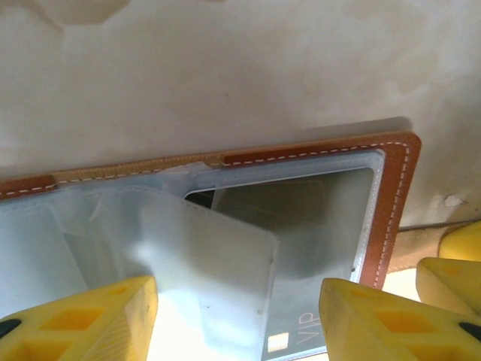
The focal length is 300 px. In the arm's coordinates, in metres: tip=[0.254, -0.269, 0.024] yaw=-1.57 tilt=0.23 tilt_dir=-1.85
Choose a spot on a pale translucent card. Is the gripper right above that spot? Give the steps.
Pale translucent card: at (218, 263)
Going straight down, the gripper lands at: (236, 286)
Error right in the image ~ -0.005 m
Error up in the image ~ 0.010 m
Image right, in the arm's axes = (cos(yaw), sin(yaw)) = (cos(-1.57), sin(-1.57)) = (0.001, -1.000)
Image up, in the arm's axes = (-sin(yaw), cos(yaw)) = (1.000, 0.001)
Move = error right * image right + error up * image up = -0.005 * (0.001, -1.000) + 0.010 * (1.000, 0.001) = (0.010, 0.005) m
New position = tip + move = (0.254, -0.269) + (0.010, 0.005) = (0.264, -0.264) m
Length of the move = sqrt(0.010**2 + 0.005**2) = 0.011 m
Lined up (within 0.02 m)? 0.011 < 0.02, so yes
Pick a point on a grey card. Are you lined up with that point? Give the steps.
Grey card: at (301, 340)
Going straight down, the gripper lands at: (236, 286)
Error right in the image ~ 0.027 m
Error up in the image ~ -0.037 m
Image right, in the arm's axes = (cos(yaw), sin(yaw)) = (cos(-1.57), sin(-1.57)) = (0.001, -1.000)
Image up, in the arm's axes = (-sin(yaw), cos(yaw)) = (1.000, 0.001)
Move = error right * image right + error up * image up = 0.027 * (0.001, -1.000) + (-0.037) * (1.000, 0.001) = (-0.037, -0.027) m
New position = tip + move = (0.254, -0.269) + (-0.037, -0.027) = (0.217, -0.296) m
Length of the move = sqrt((-0.037)**2 + (-0.027)**2) = 0.046 m
Lined up (within 0.02 m)? 0.046 >= 0.02, so no
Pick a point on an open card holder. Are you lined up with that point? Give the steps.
Open card holder: at (392, 203)
Going straight down, the gripper lands at: (236, 286)
Error right in the image ~ 0.053 m
Error up in the image ~ 0.023 m
Image right, in the arm's axes = (cos(yaw), sin(yaw)) = (cos(-1.57), sin(-1.57)) = (0.001, -1.000)
Image up, in the arm's axes = (-sin(yaw), cos(yaw)) = (1.000, 0.001)
Move = error right * image right + error up * image up = 0.053 * (0.001, -1.000) + 0.023 * (1.000, 0.001) = (0.023, -0.053) m
New position = tip + move = (0.254, -0.269) + (0.023, -0.053) = (0.277, -0.322) m
Length of the move = sqrt(0.023**2 + (-0.053)**2) = 0.058 m
Lined up (within 0.02 m)? 0.058 >= 0.02, so no
